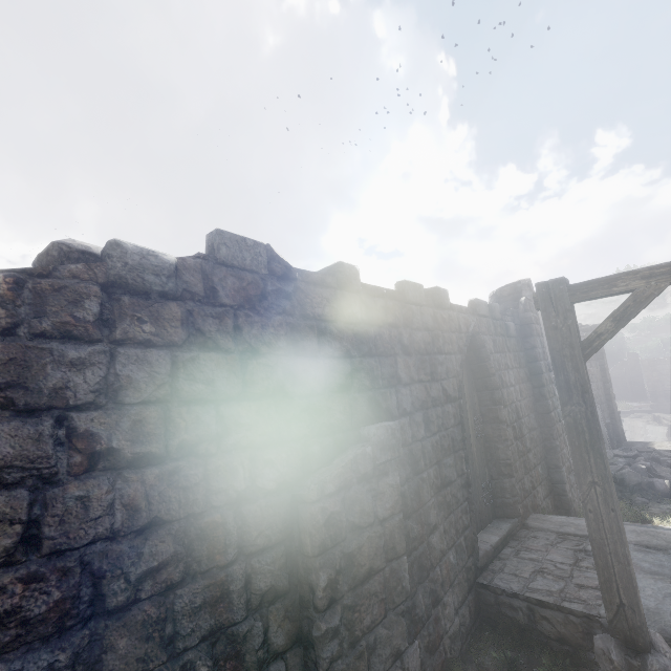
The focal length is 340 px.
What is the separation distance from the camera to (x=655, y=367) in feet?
133

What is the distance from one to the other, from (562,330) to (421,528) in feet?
10.0

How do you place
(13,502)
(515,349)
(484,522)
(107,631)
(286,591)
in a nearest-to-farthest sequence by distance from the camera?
(13,502) < (107,631) < (286,591) < (484,522) < (515,349)

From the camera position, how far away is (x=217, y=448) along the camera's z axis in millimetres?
2689

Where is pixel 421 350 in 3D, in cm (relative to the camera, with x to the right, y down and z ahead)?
(137, 24, 532)

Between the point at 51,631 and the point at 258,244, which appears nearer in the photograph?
the point at 51,631

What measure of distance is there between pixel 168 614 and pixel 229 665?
67 cm

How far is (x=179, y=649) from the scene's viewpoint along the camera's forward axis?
7.37 ft

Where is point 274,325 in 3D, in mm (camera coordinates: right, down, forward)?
(-609, -99, 3334)

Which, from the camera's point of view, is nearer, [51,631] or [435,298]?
[51,631]

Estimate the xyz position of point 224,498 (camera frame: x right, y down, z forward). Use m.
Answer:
(-0.88, 1.29, 2.66)

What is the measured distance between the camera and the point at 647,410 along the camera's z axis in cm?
4016

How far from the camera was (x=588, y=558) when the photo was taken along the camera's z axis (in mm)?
5773

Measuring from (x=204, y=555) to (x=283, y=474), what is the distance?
0.85 metres

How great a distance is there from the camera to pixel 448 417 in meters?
5.65

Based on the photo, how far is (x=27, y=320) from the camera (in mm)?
2031

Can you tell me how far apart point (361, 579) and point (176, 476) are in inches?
81.3

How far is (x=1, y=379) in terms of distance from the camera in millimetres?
1892

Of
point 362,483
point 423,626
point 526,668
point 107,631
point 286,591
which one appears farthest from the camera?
point 526,668

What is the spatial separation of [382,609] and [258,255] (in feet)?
12.3

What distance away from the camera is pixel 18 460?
1867 millimetres

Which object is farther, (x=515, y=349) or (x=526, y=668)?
(x=515, y=349)

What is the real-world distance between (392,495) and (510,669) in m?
3.25
